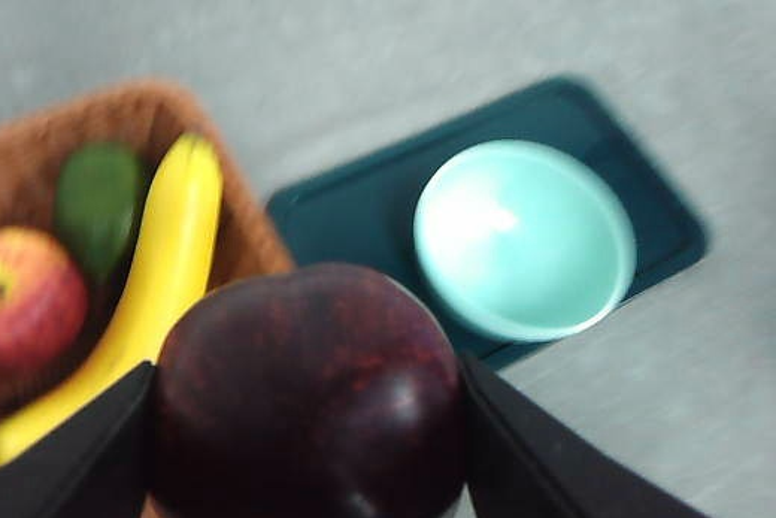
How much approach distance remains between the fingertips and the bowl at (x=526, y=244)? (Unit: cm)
30.1 cm or so.
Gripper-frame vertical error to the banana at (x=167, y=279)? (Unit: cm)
The gripper's vertical error to the banana at (x=167, y=279), expressed in its own frame, is 8.2 cm down.
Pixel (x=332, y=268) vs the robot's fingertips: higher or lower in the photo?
Pixel (x=332, y=268) is higher in the photo.
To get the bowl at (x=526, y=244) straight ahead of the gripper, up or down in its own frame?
For pointing at the bowl at (x=526, y=244), the required vertical shift in the gripper's frame is down.
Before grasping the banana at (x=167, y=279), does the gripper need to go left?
yes
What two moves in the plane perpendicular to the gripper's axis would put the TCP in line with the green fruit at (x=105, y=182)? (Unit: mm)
The sideways and vertical offset from the gripper's axis to the green fruit at (x=105, y=182) is 111 mm to the left and 41 mm down.
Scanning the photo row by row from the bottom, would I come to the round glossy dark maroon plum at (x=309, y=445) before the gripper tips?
Yes.
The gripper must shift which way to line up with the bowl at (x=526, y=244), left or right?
It's right for the bowl at (x=526, y=244).
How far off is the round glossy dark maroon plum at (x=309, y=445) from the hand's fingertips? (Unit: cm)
The round glossy dark maroon plum at (x=309, y=445) is 2.9 cm away.
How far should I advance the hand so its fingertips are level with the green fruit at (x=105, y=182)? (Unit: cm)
Roughly 24.3 cm ahead of the tips.
